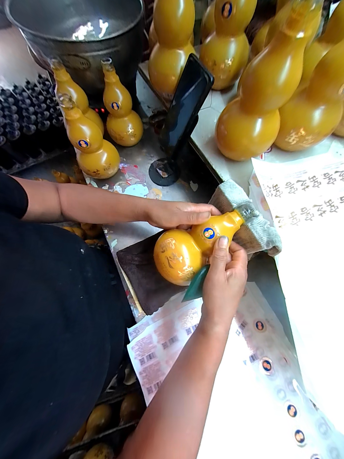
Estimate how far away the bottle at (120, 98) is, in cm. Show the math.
Edge pixels: (101, 61), (137, 143)
Actual size ≈ 23.3 cm
Size in the image = √((137 − 101)² + (143 − 61)²) = 90 px
Focal length ≈ 150 px
Distance from the camera = focal length × actual size / size in the image = 150 × 23.3 / 90 = 38.8 cm
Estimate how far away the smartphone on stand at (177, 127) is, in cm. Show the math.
Edge pixels: (202, 64), (157, 185)
Actual size ≈ 29.2 cm
Size in the image = √((202 − 157)² + (185 − 64)²) = 129 px
Distance from the camera = focal length × actual size / size in the image = 150 × 29.2 / 129 = 34.0 cm
